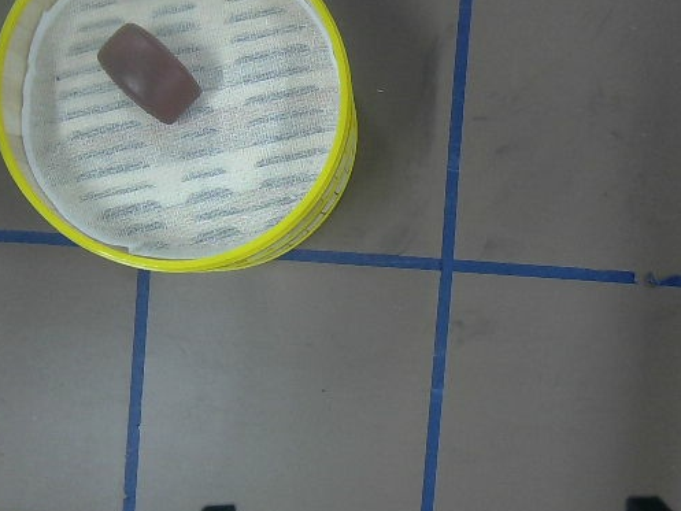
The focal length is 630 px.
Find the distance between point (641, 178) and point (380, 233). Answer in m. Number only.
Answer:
0.216
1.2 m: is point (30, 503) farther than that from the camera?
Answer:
no
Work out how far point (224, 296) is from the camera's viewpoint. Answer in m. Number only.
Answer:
0.519
